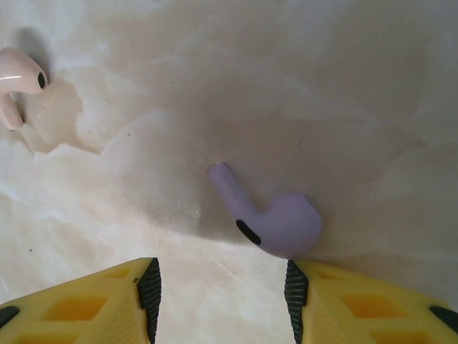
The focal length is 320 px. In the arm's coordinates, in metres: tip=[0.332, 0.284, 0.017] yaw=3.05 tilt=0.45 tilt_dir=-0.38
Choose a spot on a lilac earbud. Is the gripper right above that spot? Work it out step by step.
Lilac earbud: at (284, 231)
Going straight down, the gripper lands at: (234, 259)
Error right in the image ≈ 0.016 m
Error up in the image ≈ 0.018 m
Image right, in the arm's axes = (cos(yaw), sin(yaw)) = (cos(3.05), sin(3.05)) = (-0.996, 0.091)
Image up, in the arm's axes = (-sin(yaw), cos(yaw)) = (-0.091, -0.996)
Move = error right × image right + error up × image up = 0.016 × (-0.996, 0.091) + 0.018 × (-0.091, -0.996) = (-0.018, -0.016) m
Target = tip + move = (0.332, 0.284) + (-0.018, -0.016) = (0.314, 0.268) m
Length of the move = √((-0.018)² + (-0.016)²) = 0.024 m
Lined up (within 0.02 m)? 0.024 ≥ 0.02, so no
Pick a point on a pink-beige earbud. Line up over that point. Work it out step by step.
Pink-beige earbud: at (11, 72)
Going straight down, the gripper lands at: (234, 259)
Error right in the image ≈ -0.069 m
Error up in the image ≈ 0.057 m
Image right, in the arm's axes = (cos(yaw), sin(yaw)) = (cos(3.05), sin(3.05)) = (-0.996, 0.091)
Image up, in the arm's axes = (-sin(yaw), cos(yaw)) = (-0.091, -0.996)
Move = error right × image right + error up × image up = -0.069 × (-0.996, 0.091) + 0.057 × (-0.091, -0.996) = (0.064, -0.063) m
Target = tip + move = (0.332, 0.284) + (0.064, -0.063) = (0.396, 0.221) m
Length of the move = √(0.064² + (-0.063)²) = 0.090 m
Lined up to begin with (within 0.02 m)? 0.090 ≥ 0.02, so no
